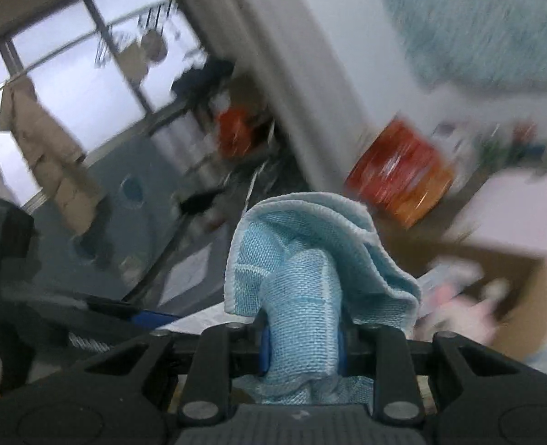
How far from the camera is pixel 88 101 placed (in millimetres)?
2619

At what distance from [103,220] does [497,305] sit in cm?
280.4

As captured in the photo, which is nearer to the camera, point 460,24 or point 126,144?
point 460,24

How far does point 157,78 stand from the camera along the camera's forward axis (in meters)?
2.914

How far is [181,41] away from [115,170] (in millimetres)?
1423

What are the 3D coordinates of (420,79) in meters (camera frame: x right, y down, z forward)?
(0.854, -0.860, 1.778)

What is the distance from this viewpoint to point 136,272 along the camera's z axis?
268.3 cm

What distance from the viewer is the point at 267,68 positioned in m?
1.824

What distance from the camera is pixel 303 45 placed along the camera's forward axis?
1.591 metres

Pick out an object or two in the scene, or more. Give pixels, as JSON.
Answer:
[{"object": "box", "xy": [520, 289]}, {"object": "crumpled light blue woven cloth", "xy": [309, 266]}]

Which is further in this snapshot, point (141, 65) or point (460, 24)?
point (141, 65)

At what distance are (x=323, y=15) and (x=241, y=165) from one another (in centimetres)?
135.4

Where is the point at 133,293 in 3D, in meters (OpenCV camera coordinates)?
(-1.155, 0.571, 2.615)

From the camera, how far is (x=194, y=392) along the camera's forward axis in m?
0.064

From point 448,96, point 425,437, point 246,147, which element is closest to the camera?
point 425,437

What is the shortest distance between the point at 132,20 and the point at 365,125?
2.590 metres

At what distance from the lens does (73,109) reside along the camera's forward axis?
256.0 cm

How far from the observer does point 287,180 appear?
2.250 metres
